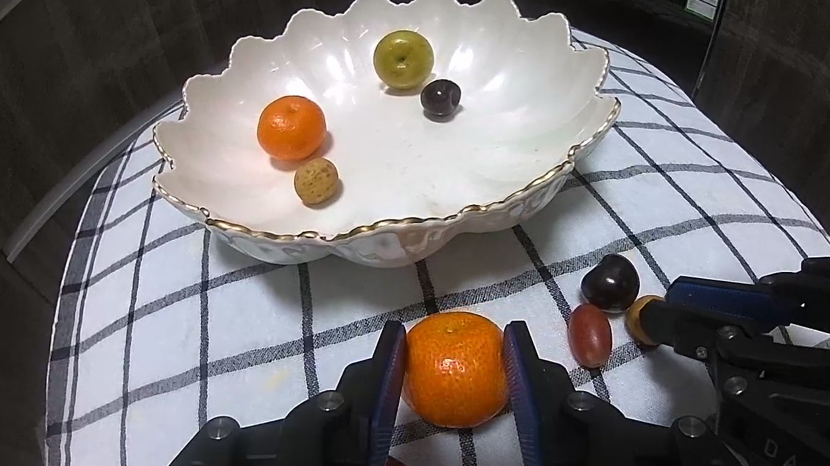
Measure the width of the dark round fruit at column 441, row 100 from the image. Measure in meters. 0.027 meters.
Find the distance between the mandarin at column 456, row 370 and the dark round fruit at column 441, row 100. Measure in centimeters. 18.4 centimeters.
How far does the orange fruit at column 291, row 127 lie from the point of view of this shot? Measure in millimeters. 209 millimeters.
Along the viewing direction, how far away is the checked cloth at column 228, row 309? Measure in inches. 6.7 inches.
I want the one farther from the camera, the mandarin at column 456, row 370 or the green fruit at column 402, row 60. The green fruit.
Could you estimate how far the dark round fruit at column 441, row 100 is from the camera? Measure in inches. 9.5 inches.
